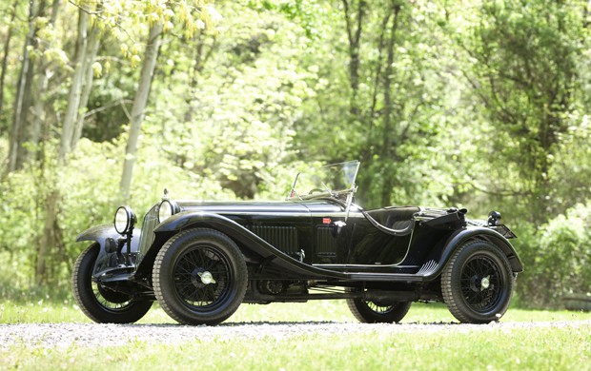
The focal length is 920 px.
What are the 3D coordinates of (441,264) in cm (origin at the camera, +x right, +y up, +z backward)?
(164, -89, -1031)

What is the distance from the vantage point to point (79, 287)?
10.2 meters

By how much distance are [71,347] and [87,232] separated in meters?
3.50

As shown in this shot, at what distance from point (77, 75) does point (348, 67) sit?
543 inches

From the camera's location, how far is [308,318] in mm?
13344

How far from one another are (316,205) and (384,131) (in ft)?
50.4

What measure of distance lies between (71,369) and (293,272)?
3544 millimetres

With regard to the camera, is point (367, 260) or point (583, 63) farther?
point (583, 63)

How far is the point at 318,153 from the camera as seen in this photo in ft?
96.9

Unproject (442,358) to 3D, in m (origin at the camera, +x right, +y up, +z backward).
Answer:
(1.12, -1.31, -6.96)

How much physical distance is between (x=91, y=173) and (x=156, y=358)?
13.8 metres

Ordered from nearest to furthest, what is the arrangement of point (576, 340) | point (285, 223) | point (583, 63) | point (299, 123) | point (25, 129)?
point (576, 340)
point (285, 223)
point (583, 63)
point (25, 129)
point (299, 123)

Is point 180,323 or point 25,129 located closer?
point 180,323

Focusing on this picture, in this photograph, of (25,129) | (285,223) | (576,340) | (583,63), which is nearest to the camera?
(576,340)

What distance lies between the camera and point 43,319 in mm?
11172

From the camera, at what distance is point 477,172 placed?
26.6 meters

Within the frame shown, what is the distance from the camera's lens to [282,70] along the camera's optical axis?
20766 millimetres

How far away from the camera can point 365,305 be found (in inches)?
449

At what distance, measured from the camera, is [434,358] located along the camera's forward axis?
22.8 feet

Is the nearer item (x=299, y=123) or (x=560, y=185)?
(x=560, y=185)

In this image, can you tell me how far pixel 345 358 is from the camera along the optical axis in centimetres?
681

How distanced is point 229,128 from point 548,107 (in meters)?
7.55

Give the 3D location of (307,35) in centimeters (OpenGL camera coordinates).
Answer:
(27, 335, -2048)
